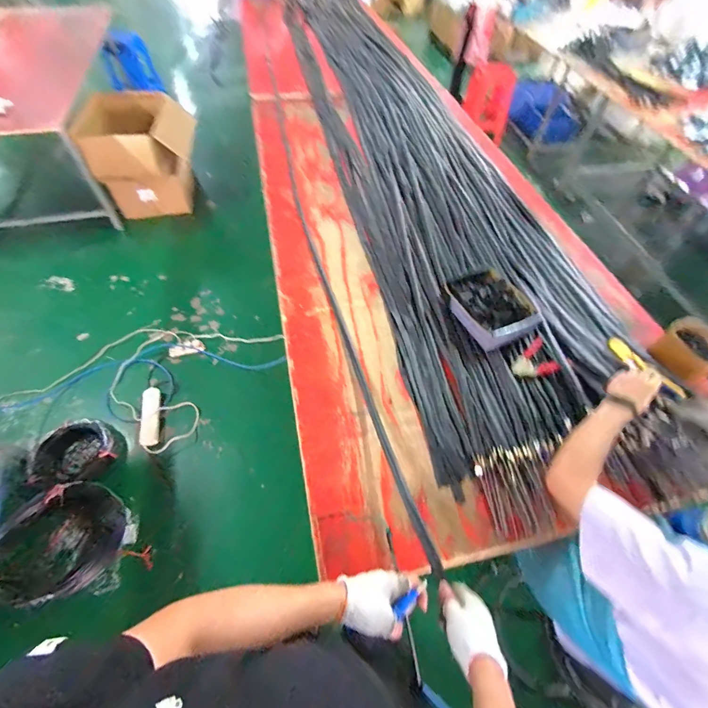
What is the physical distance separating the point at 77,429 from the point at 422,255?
67.57 inches

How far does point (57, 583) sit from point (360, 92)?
2730 millimetres

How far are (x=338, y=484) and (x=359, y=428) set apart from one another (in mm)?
149

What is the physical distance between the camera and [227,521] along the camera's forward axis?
1.35 m

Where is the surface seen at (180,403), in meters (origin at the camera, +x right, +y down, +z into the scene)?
(-0.873, 0.251, 1.694)

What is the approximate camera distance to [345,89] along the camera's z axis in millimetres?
2005

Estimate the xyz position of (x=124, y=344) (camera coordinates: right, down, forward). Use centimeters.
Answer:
(-125.5, -5.3, 184.0)

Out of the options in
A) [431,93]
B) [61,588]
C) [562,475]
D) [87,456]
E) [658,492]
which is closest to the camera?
[562,475]

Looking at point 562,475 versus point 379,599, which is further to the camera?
point 562,475

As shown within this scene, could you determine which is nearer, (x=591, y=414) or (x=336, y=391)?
(x=591, y=414)

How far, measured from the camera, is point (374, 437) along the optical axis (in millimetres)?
865

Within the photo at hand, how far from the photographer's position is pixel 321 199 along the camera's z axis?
4.821 ft

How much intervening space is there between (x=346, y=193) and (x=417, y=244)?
17.60 inches

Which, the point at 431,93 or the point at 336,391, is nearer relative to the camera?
the point at 336,391

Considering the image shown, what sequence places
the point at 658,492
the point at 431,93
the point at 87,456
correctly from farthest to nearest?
the point at 431,93, the point at 87,456, the point at 658,492

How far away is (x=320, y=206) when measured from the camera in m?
1.44

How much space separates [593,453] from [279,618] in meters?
0.65

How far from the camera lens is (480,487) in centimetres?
81.4

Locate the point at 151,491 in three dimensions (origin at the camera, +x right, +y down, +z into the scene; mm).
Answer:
(-873, 595, 1444)

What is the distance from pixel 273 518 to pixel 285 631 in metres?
0.95

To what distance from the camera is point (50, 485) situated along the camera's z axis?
140.1 cm

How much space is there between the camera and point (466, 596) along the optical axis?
22.56 inches

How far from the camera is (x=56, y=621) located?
45.25 inches
